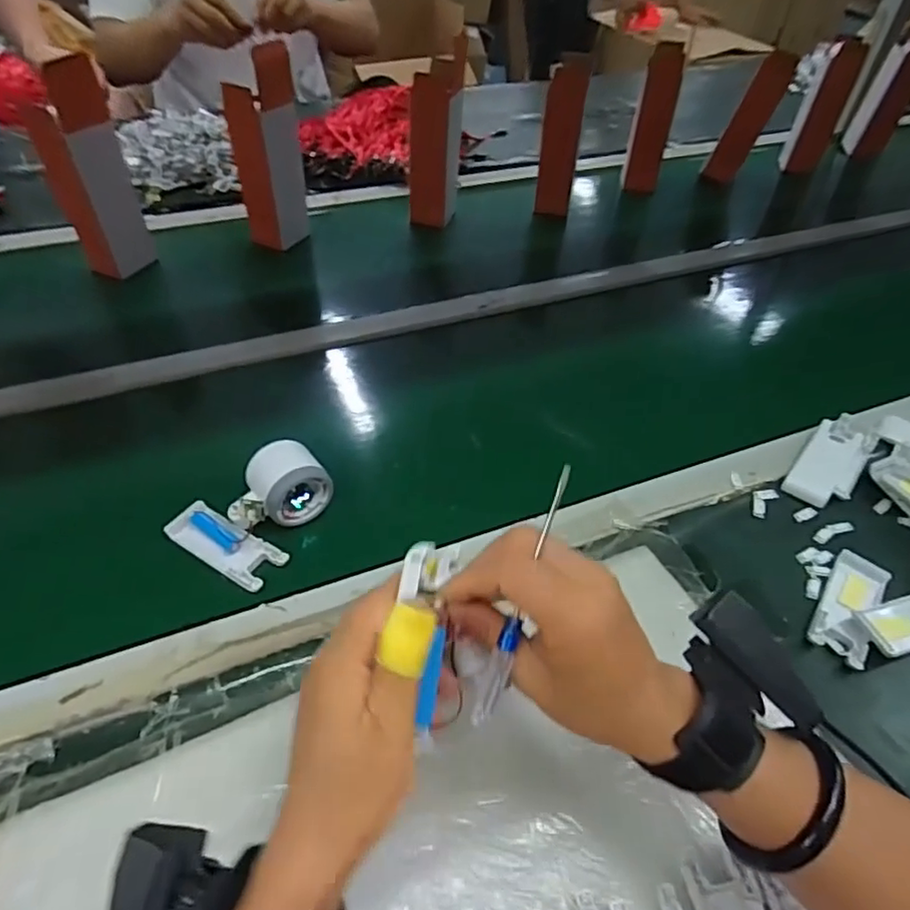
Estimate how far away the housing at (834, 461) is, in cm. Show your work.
Edges: (852, 417), (799, 500)
Actual size: about 9.6 cm
Apparent size = sqrt((852 - 799)^2 + (500 - 417)^2) = 98 px
Focal length: about 610 px
Distance = focal length * actual size / apparent size = 610 * 9.6 / 98 = 59.8 cm
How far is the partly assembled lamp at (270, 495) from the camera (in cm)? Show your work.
Edges: (204, 564), (314, 456)
Actual size: about 13.0 cm
Apparent size = sqrt((314 - 204)^2 + (564 - 456)^2) = 154 px
Distance = focal length * actual size / apparent size = 610 * 13.0 / 154 = 51.5 cm
